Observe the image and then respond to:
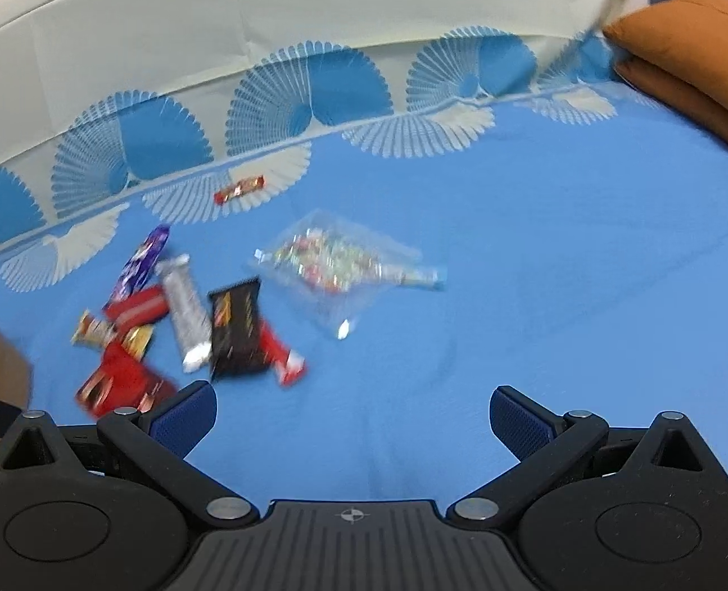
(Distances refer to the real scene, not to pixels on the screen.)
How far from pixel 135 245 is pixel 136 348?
20.0cm

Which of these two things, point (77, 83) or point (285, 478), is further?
point (77, 83)

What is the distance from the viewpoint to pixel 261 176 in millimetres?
561

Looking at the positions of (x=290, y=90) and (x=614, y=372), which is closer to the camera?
(x=614, y=372)

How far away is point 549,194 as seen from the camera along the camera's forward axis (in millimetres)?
465

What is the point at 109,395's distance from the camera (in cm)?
32.8

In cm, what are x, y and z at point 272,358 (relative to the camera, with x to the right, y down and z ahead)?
(-7.6, 5.3, 34.4)

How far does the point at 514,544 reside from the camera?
50mm

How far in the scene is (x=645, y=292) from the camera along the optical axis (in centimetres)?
34.3

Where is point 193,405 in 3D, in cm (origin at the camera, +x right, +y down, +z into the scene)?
(-4.9, 3.2, 11.2)

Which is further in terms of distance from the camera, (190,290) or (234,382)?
(190,290)

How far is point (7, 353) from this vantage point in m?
0.328

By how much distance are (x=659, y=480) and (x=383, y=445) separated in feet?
0.800

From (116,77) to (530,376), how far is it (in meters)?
0.649

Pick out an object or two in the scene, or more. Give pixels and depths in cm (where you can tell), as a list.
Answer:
- black bar [236, 326]: 36.8 cm
- candy bag [341, 266]: 42.1 cm
- orange pillow [718, 58]

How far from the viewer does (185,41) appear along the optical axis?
49.2 centimetres

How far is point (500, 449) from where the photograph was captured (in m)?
0.270

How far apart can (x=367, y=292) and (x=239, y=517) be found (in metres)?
0.338
